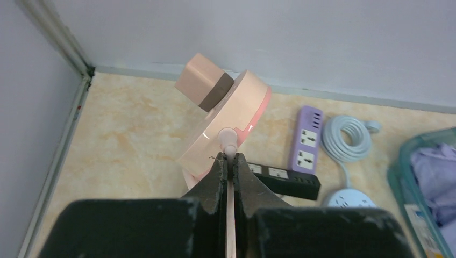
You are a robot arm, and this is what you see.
- the purple power strip near (309, 122) how wide
No need to be exact.
- 6 centimetres.
- The black power strip near (289, 183) from the purple power strip near (309, 122), distance? No need to be exact.
- 16 centimetres.
- Which sits in front relative to the camera, the purple power strip near (309, 122) or the black power strip near (289, 183)?
- The black power strip.
